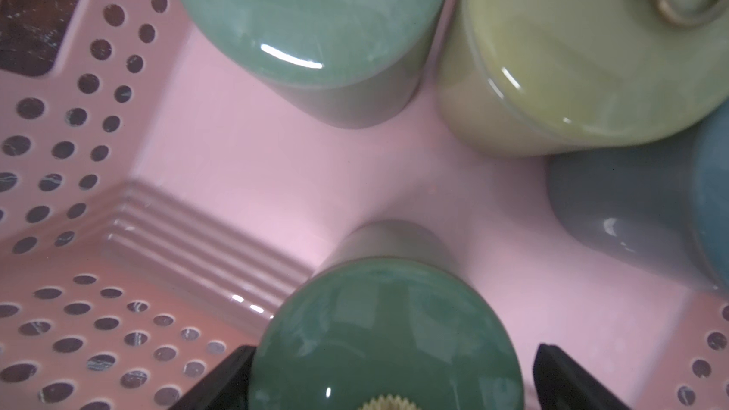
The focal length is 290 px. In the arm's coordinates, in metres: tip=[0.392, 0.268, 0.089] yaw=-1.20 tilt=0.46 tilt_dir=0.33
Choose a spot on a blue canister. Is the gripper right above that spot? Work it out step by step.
Blue canister: pixel (697, 206)
Spot straight below the gripper: (397, 360)
Gap right in the image ≈ 0.083 m
Gap up in the image ≈ 0.047 m
Image right, in the arm's axes = (cos(yaw), sin(yaw)) = (cos(-1.20), sin(-1.20)) = (0.362, -0.932)
Image up, in the arm's axes = (-sin(yaw), cos(yaw)) = (0.932, 0.362)
Move = gap right · image right + gap up · image up = 0.083 · (0.362, -0.932) + 0.047 · (0.932, 0.362) = (0.074, -0.060) m
Target = tip + move = (0.392, 0.268) + (0.074, -0.060) = (0.466, 0.208) m
Distance to move = √(0.074² + (-0.060)²) = 0.095 m
Lined up (within 0.02 m)? 0.095 ≥ 0.02, so no
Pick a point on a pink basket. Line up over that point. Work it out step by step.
Pink basket: pixel (228, 190)
Spot straight below the gripper: (397, 360)
Gap right in the image ≈ -0.094 m
Gap up in the image ≈ 0.053 m
Image right, in the arm's axes = (cos(yaw), sin(yaw)) = (cos(-1.20), sin(-1.20)) = (0.362, -0.932)
Image up, in the arm's axes = (-sin(yaw), cos(yaw)) = (0.932, 0.362)
Move = gap right · image right + gap up · image up = -0.094 · (0.362, -0.932) + 0.053 · (0.932, 0.362) = (0.015, 0.107) m
Target = tip + move = (0.392, 0.268) + (0.015, 0.107) = (0.407, 0.375) m
Distance to move = √(0.015² + 0.107²) = 0.108 m
Lined up already (within 0.02 m)? 0.108 ≥ 0.02, so no
